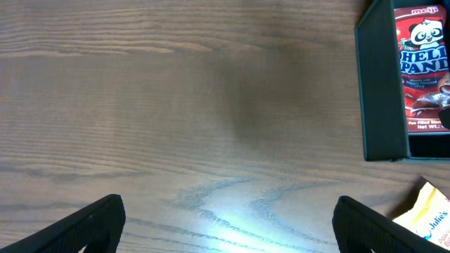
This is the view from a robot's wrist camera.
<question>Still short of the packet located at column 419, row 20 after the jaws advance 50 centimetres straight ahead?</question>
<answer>no</answer>
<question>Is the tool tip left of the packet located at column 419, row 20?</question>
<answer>yes</answer>
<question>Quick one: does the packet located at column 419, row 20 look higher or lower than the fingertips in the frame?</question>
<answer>higher</answer>
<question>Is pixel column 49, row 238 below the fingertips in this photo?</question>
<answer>yes</answer>
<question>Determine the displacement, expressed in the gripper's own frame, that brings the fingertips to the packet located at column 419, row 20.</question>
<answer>right by 20.6 centimetres, up by 6.8 centimetres, forward by 19.7 centimetres</answer>
